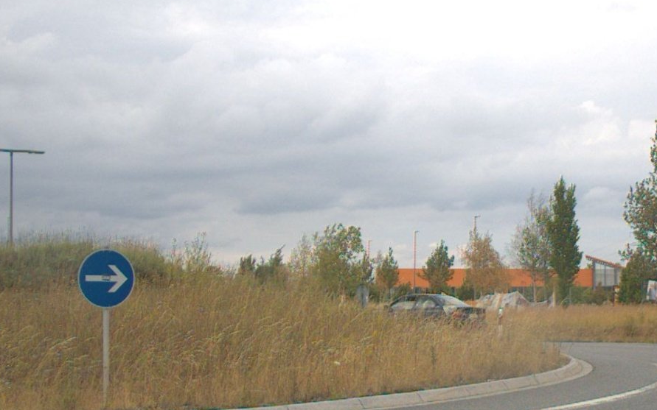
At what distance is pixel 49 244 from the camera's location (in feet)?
64.7

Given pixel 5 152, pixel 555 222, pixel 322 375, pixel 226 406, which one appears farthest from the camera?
pixel 555 222

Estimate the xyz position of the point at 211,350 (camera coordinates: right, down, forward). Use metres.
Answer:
(-1.50, 1.80, 15.45)

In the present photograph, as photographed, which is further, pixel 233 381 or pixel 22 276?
pixel 22 276

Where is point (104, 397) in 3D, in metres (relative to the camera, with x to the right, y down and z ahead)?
(-2.26, 1.87, 12.13)

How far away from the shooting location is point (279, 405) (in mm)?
12130

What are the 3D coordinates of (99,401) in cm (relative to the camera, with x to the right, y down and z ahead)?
(-230, 190, 1212)

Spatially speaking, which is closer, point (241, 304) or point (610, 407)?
point (610, 407)

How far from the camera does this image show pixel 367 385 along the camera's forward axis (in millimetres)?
13670

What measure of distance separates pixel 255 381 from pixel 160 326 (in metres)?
3.45

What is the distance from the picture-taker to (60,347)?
1434 centimetres

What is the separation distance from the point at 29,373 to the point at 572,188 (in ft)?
161

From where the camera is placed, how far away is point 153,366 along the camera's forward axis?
1442cm

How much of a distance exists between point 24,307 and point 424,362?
537 centimetres

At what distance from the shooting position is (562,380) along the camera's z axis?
16346 mm

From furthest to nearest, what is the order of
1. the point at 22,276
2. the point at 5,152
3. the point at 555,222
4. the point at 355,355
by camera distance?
the point at 555,222
the point at 5,152
the point at 22,276
the point at 355,355

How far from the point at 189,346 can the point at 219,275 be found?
4867 millimetres

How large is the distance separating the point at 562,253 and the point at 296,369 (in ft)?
154

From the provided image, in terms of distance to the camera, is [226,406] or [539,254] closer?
[226,406]

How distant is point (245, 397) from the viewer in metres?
12.2

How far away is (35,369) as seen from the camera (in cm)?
1391

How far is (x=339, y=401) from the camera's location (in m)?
12.6

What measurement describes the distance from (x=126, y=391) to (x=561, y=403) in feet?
15.8
